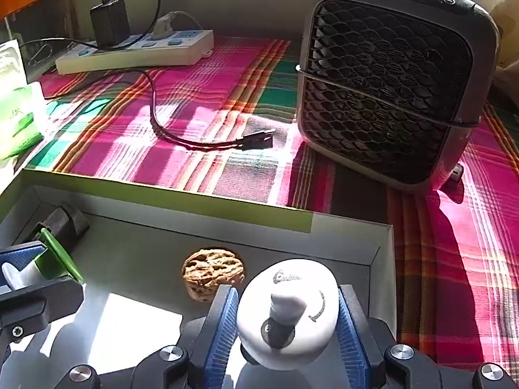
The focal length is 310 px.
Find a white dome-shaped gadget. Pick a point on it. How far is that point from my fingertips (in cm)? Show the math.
Where the fingertips would meet: at (284, 302), depth ≈ 12.9 cm
White dome-shaped gadget: at (288, 306), depth ≈ 9.9 cm
Forward = object depth - fingertip depth = 9.9 - 12.9 = -3.0 cm
Right of the fingertips ≈ 0.1 cm
Down from the fingertips ≈ -0.7 cm
Straight-line distance = √(forward² + right² + down²) = √((-3.0)² + 0.1² + (-0.7)²) = 3.1 cm
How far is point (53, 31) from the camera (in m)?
0.416
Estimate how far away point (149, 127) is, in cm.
24.2
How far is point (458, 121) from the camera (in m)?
0.141
